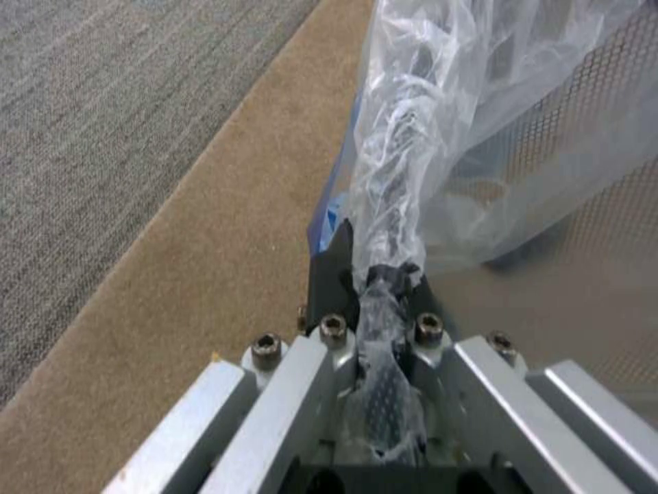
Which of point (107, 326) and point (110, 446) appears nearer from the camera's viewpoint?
point (110, 446)

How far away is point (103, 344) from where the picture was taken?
0.35m

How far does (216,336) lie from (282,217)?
15.3 centimetres

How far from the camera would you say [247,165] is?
494 mm

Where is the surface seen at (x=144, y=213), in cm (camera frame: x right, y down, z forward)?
(-24.3, -3.6, 43.0)

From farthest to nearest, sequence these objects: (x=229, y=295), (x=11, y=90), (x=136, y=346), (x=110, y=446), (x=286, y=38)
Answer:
(x=286, y=38) > (x=11, y=90) > (x=229, y=295) > (x=136, y=346) > (x=110, y=446)

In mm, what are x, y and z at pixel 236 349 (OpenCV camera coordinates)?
(-107, 86, 381)

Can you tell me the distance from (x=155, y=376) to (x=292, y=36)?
1.721 ft

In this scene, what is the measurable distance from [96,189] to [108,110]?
0.372 feet

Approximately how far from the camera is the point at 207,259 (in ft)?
1.37

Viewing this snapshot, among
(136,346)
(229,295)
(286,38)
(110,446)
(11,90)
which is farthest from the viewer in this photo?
(286,38)

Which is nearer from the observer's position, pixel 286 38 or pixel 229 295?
pixel 229 295

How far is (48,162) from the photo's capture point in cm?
43.1

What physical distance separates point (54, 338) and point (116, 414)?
97 millimetres

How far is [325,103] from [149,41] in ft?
1.02

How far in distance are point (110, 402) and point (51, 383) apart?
5.9 centimetres

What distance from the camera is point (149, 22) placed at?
0.58 meters

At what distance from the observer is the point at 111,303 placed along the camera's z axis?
372mm

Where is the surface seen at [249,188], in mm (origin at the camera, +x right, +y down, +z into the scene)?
(-116, -66, 477)

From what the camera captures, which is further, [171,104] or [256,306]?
[171,104]

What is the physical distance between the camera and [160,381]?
1.148 ft

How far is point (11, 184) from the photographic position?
0.41m

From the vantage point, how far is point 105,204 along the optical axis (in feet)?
1.39
